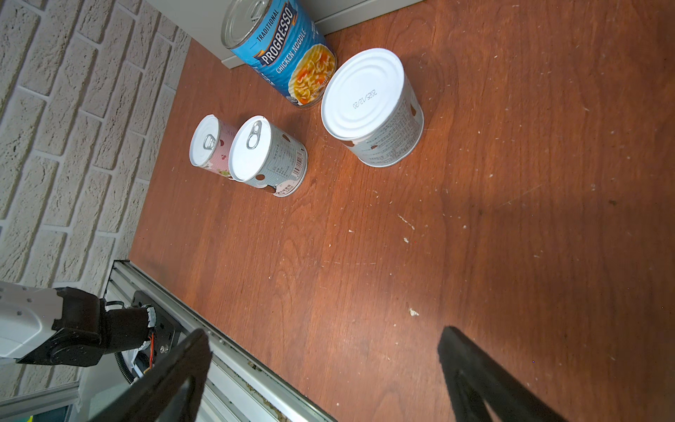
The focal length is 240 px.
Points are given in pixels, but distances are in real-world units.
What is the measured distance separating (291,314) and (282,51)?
0.872 feet

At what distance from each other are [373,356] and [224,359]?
0.212 meters

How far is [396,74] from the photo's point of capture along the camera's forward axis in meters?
0.180

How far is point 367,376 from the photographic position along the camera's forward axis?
205mm

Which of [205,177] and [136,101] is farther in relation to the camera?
[136,101]

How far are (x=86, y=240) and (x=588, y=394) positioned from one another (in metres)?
0.865

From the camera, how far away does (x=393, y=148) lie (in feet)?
0.691

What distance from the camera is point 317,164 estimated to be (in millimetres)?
291

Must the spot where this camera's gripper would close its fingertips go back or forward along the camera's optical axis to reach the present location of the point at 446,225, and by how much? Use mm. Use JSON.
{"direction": "forward", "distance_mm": 100}

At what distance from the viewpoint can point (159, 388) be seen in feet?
0.222

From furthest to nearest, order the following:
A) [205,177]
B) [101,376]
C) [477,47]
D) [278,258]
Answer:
[101,376], [205,177], [278,258], [477,47]

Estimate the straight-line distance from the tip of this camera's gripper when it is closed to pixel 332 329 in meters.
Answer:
0.153

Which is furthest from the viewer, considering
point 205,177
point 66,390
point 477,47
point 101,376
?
point 66,390

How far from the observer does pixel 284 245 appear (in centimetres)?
29.4

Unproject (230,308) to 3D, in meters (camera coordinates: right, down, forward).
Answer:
(-0.129, 0.133, 0.329)

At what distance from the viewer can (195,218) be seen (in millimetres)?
438

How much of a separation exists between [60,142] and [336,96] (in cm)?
69.3

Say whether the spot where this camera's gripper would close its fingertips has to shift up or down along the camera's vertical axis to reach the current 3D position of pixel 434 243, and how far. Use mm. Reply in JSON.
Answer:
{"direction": "up", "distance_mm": 21}

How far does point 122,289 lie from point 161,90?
51.7cm

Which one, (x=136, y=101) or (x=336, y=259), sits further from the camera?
(x=136, y=101)

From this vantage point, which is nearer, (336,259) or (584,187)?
(584,187)

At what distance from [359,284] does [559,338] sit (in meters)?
0.138

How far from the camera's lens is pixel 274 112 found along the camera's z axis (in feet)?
1.198

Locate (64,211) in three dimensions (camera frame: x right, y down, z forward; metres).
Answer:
(-0.605, 0.013, 0.553)

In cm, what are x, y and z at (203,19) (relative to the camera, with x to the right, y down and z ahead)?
(-18.6, -27.2, 36.9)

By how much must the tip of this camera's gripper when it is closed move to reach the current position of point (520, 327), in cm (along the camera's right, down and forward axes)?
(13.1, 2.4, 6.1)

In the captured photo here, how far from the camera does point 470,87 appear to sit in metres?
0.206
